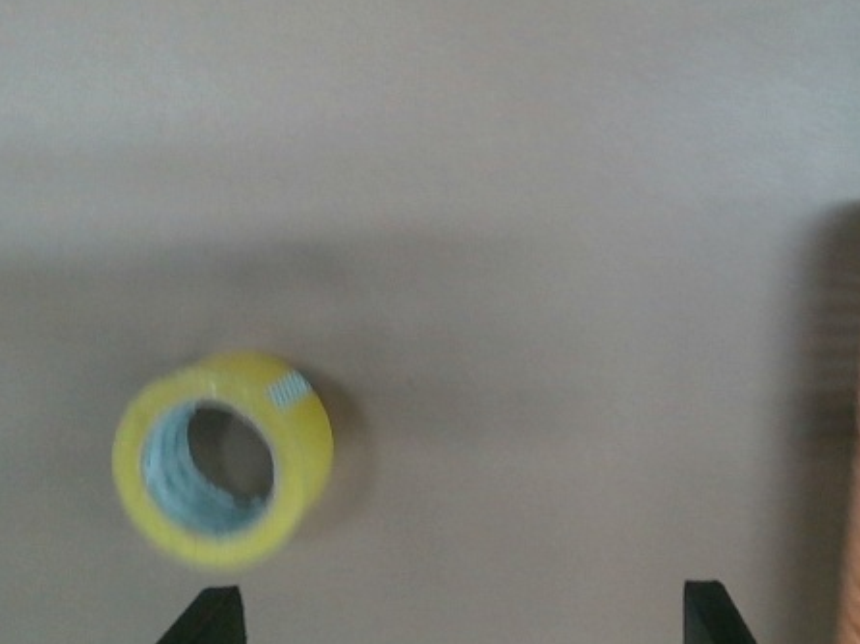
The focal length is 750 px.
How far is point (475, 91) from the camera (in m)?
0.39
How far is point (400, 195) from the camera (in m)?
0.40
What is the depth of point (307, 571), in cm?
44.4
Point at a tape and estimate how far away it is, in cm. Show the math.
Pixel: (211, 525)
Edges: (124, 508), (326, 417)
Span in pixels = √((326 − 124)² + (508 − 417)²) = 222 px
Real span ≈ 11.2 cm
Depth = focal length × real span ÷ span in pixels = 750 × 11.2 ÷ 222 = 37.8 cm
